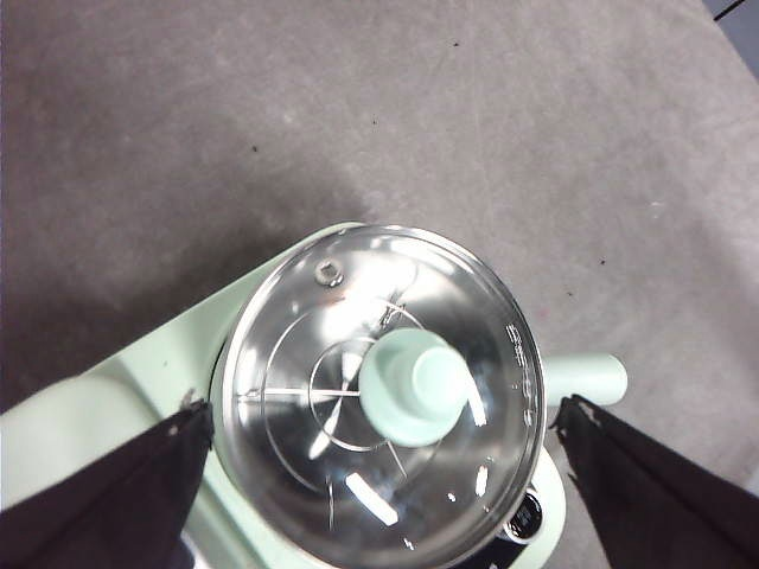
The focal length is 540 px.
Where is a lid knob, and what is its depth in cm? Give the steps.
Location: (415, 379)
Edges: (376, 429), (448, 343)
Size in pixels = sqrt((448 - 376)^2 + (429 - 343)^2) = 112 px
Physical size ≈ 4.6 cm
Depth = focal length * physical size / size in pixels = 540 * 4.6 / 112 = 22.2 cm
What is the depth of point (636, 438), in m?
0.097
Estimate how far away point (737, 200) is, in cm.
59.2
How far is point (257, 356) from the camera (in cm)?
24.3
